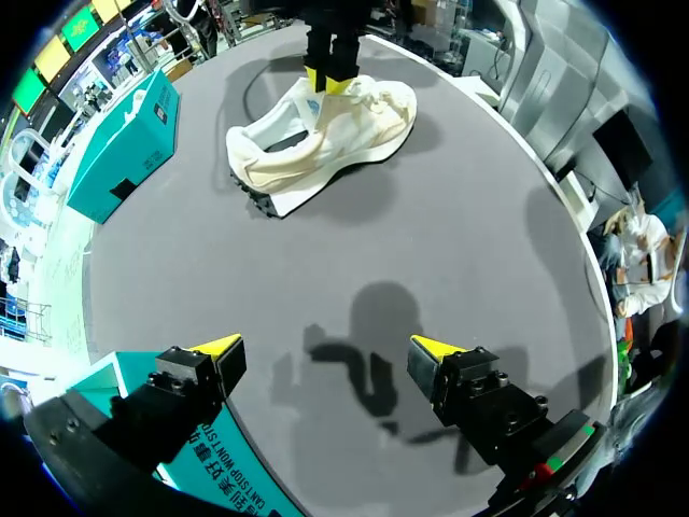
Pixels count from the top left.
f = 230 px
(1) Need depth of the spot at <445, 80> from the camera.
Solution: The camera is 35 cm from the spot at <445, 80>.
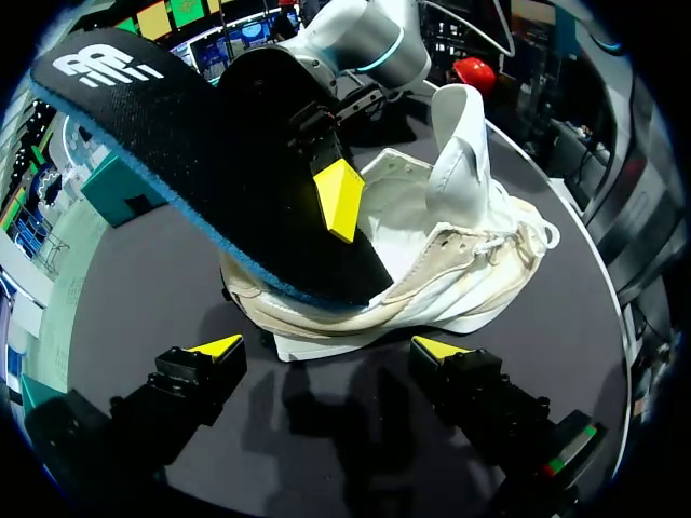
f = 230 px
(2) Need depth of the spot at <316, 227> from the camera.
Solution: The camera is 11 cm from the spot at <316, 227>.
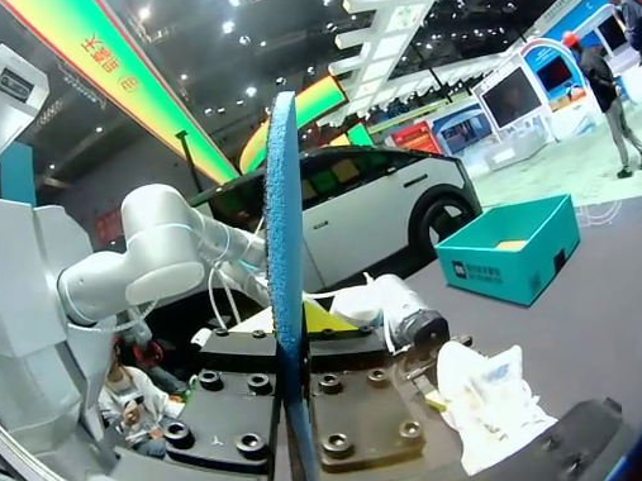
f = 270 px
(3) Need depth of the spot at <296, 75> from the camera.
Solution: The camera is 628 cm from the spot at <296, 75>.
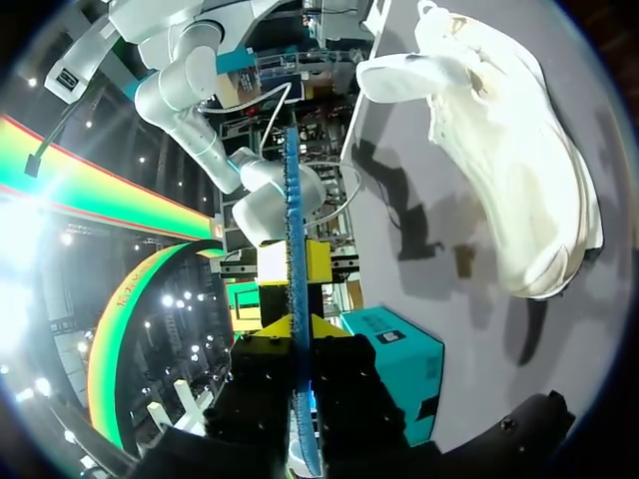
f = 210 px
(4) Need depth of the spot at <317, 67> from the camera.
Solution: The camera is 174 cm from the spot at <317, 67>.
